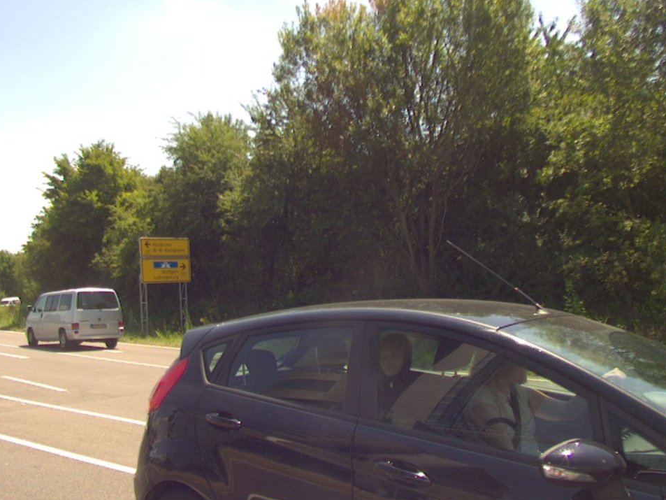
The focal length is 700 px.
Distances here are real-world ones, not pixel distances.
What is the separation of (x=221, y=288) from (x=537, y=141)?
1553 centimetres

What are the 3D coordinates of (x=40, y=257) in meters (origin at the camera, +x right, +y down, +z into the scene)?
(-21.85, 0.52, 50.29)

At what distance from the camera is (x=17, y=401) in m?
10.0

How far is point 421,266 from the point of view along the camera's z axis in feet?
78.2

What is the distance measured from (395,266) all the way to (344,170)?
5.12 meters

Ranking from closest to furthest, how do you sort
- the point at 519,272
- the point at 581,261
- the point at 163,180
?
1. the point at 581,261
2. the point at 519,272
3. the point at 163,180

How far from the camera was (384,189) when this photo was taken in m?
25.9

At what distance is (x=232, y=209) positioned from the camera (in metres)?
27.3

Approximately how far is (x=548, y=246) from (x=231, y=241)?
13.9 meters

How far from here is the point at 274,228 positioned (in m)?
28.3

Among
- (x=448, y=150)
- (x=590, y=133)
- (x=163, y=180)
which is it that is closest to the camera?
(x=590, y=133)

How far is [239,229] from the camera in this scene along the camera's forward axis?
98.3 ft

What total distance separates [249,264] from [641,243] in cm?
1623

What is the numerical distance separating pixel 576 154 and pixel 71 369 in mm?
13313

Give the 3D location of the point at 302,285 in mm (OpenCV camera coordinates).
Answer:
(-1334, 1461, 29488)

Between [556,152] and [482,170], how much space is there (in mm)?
4514

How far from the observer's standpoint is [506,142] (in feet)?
77.3

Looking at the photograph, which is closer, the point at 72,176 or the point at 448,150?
the point at 448,150

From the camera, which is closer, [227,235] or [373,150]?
[373,150]

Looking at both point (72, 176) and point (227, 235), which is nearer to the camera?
point (227, 235)

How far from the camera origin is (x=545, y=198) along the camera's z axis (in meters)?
21.1

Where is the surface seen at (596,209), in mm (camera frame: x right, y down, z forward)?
(7395, -1093, 20759)

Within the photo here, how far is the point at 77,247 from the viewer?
147ft
